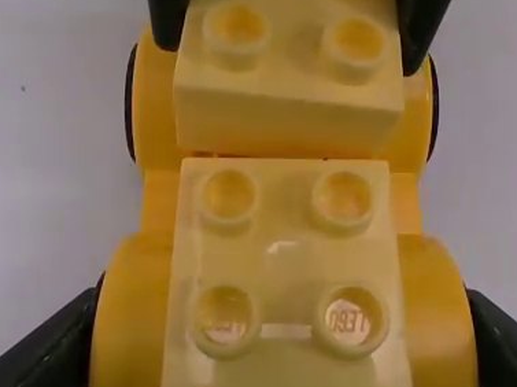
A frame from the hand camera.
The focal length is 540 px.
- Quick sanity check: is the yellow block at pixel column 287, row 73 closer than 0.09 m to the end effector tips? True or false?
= true
